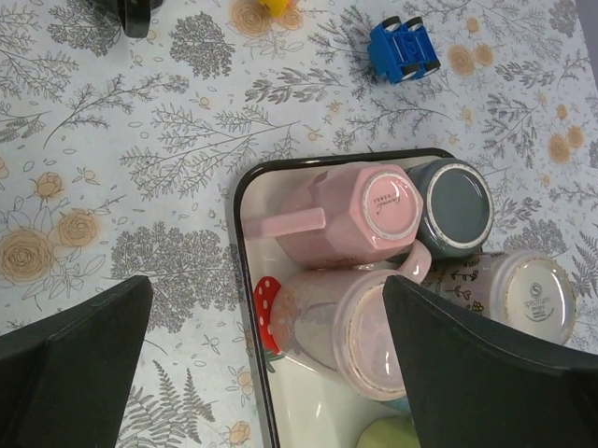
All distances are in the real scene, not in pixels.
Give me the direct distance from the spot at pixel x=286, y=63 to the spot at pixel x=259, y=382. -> Just about 0.30 m.
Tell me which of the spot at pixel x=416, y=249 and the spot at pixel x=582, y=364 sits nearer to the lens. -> Pretty sure it's the spot at pixel x=582, y=364.
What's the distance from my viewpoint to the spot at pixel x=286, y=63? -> The camera is 0.39 m from the spot at pixel x=286, y=63.
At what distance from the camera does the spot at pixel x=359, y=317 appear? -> Roughly 0.26 m.
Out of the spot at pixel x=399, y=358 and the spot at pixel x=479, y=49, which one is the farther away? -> The spot at pixel x=479, y=49, I'd say.
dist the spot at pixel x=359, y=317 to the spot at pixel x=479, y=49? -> Best guess: 0.41 m.
